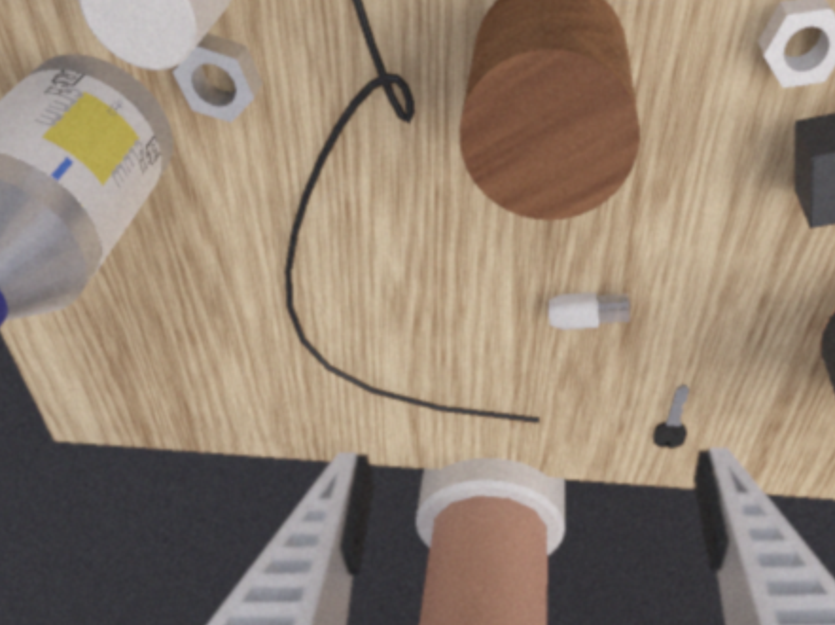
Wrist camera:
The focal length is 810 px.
**How far off is the nut at (818, 55) from the hand's fingertips? No need to be exact.**
I'd put it at 24 cm.

**Figure out whether the plug at (587, 309) lies left or right of the hand.**
From what I can see, right.

**Determine the axial distance between the fingertips and the cylinder at (154, 4). No need to be exact.**
18 cm forward.

**By how much should the gripper move forward to bring its tips level with the bottle at (36, 197)? No need to be exact.**
Around 14 cm forward.

**Left or right of the claw is the cylinder at (154, 4)?**
Left!

